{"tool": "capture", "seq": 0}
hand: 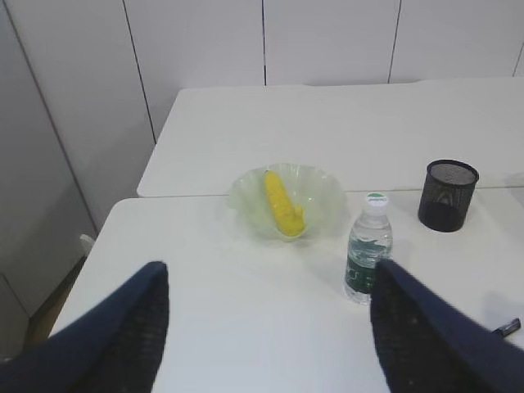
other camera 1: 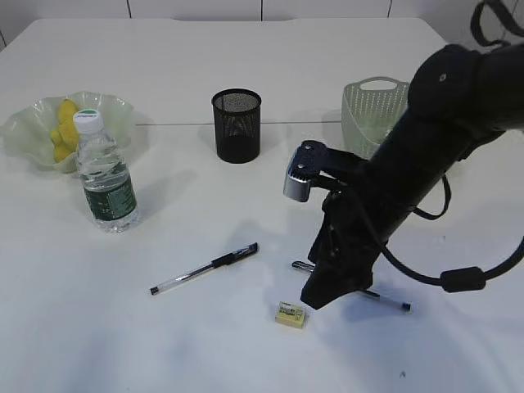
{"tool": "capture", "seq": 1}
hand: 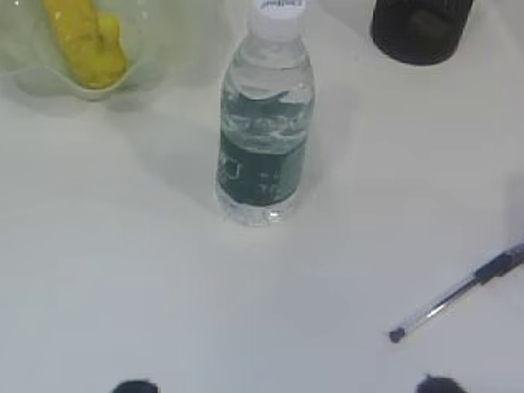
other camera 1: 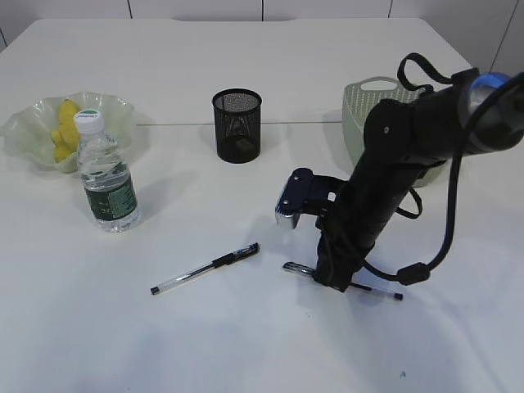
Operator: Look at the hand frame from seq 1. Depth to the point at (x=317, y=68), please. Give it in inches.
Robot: Around 27.4 in
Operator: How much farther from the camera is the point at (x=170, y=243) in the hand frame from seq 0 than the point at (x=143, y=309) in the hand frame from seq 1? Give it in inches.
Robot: 7.7 in
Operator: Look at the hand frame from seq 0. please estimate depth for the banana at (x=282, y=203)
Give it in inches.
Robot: Around 29.3 in
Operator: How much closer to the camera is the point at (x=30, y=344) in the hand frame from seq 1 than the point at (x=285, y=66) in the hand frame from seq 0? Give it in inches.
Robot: 31.2 in
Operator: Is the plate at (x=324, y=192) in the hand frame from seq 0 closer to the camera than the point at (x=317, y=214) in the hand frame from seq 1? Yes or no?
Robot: No
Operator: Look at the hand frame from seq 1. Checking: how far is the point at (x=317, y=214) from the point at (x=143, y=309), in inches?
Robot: Around 5.8 in
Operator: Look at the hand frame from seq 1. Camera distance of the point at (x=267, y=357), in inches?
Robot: Around 20.4 in
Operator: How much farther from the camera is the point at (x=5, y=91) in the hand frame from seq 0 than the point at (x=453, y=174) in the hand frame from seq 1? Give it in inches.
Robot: 21.9 in
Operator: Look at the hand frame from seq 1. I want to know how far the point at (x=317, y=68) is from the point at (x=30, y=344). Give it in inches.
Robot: Around 13.2 in
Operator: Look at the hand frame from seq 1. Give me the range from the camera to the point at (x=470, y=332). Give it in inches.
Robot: Around 21.5 in
